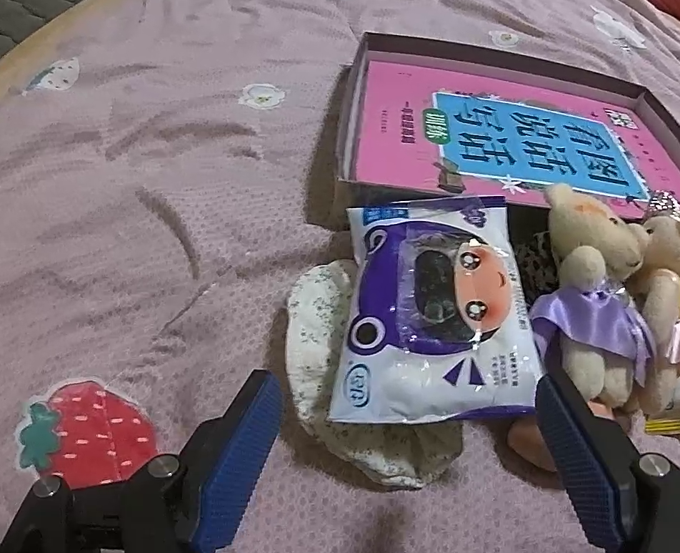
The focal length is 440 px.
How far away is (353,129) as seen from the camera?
29.5 centimetres

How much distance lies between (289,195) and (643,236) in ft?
0.656

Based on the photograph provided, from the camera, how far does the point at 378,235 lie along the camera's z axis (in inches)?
7.25

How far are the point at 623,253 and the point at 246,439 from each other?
0.570 ft

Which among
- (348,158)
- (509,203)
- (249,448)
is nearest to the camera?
(249,448)

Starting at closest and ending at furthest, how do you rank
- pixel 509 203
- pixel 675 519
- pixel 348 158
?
pixel 675 519 < pixel 509 203 < pixel 348 158

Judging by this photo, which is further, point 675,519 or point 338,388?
point 338,388

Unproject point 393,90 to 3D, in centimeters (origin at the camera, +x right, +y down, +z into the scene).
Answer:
(4.1, -15.5, 34.2)

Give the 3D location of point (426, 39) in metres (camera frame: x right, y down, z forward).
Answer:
(0.073, -0.218, 0.358)

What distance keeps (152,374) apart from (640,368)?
21.8 cm

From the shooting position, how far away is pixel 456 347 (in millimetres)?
152

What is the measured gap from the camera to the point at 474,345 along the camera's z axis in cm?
15.2

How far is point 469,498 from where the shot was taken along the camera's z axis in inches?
6.40

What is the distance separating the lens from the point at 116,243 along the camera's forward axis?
0.724 feet

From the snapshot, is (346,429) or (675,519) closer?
(675,519)

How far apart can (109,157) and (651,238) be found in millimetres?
344

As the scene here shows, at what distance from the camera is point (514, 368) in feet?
0.466

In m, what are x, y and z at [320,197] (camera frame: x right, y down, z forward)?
(-0.012, -0.047, 0.260)

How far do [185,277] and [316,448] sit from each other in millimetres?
108

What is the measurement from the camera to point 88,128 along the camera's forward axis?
27.8 cm

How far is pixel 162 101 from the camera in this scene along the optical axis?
30.4 centimetres

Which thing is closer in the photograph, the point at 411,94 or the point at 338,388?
the point at 338,388

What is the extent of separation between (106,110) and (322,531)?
12.58 inches
